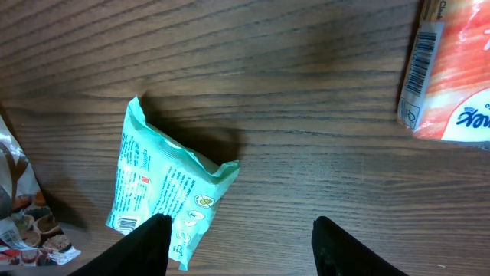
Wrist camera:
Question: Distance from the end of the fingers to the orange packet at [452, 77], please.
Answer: Approx. 0.101 m.

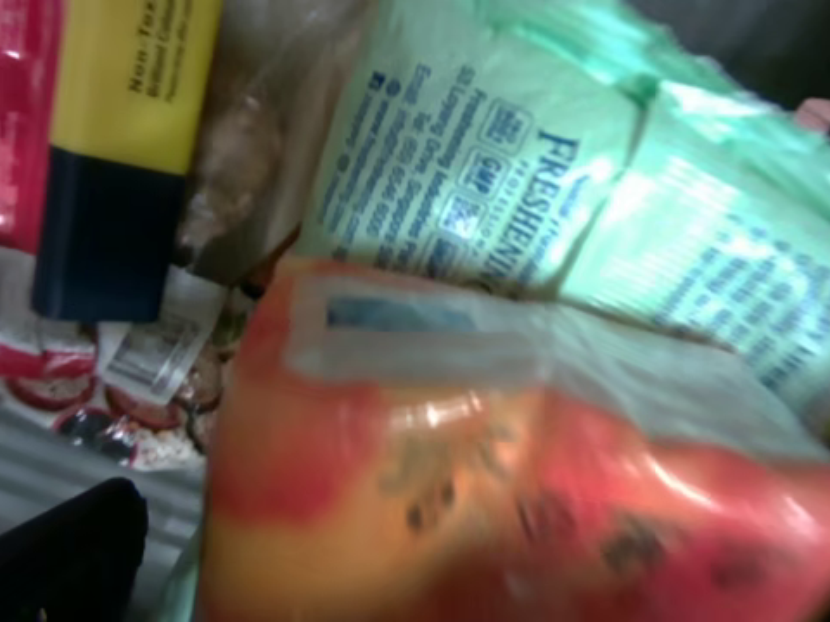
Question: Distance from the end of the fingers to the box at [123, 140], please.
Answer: Approx. 0.090 m.

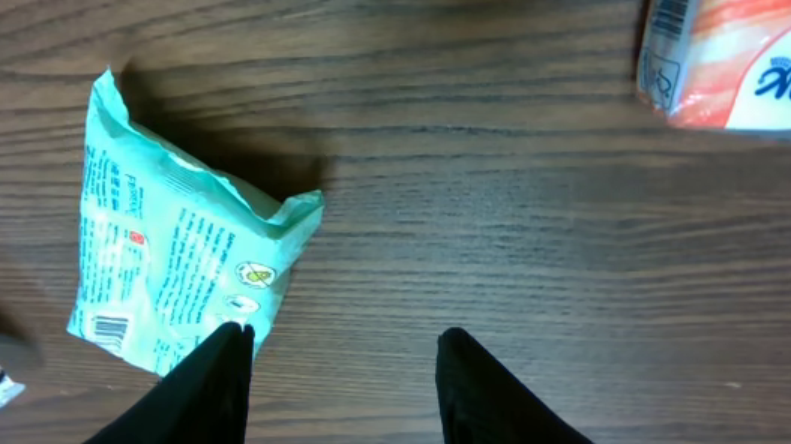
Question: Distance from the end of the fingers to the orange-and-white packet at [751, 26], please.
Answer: Approx. 0.101 m.

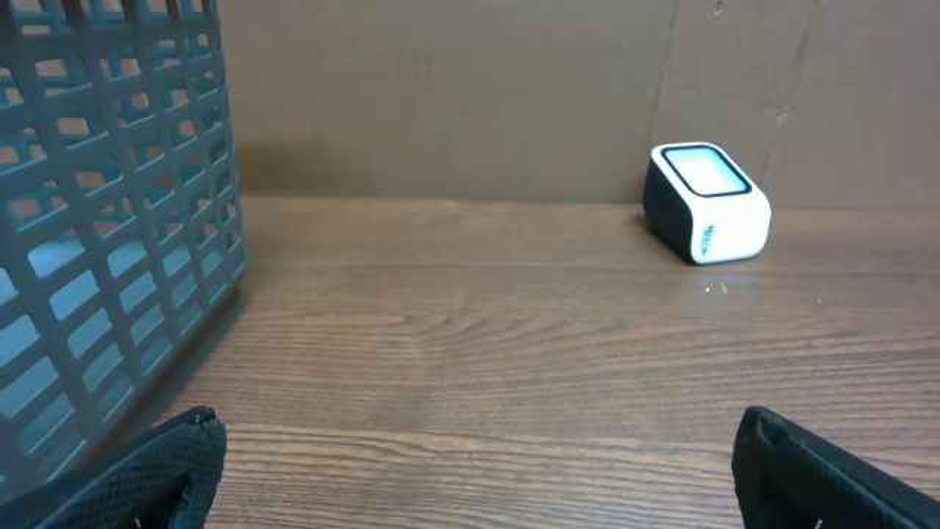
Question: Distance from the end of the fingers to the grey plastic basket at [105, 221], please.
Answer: Approx. 0.245 m.

